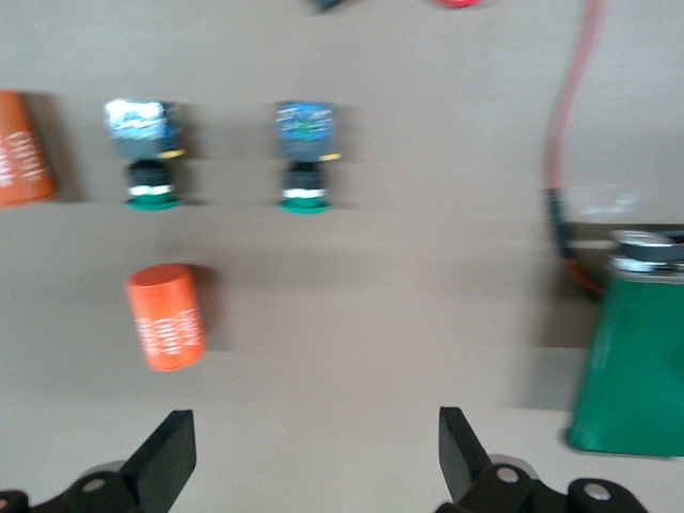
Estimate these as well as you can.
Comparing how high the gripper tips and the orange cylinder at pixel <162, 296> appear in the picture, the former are lower.
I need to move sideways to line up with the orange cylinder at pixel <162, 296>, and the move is 13 cm to the left.
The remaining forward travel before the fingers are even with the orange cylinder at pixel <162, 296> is 16 cm.
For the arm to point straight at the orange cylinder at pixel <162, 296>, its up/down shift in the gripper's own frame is 2 cm up.
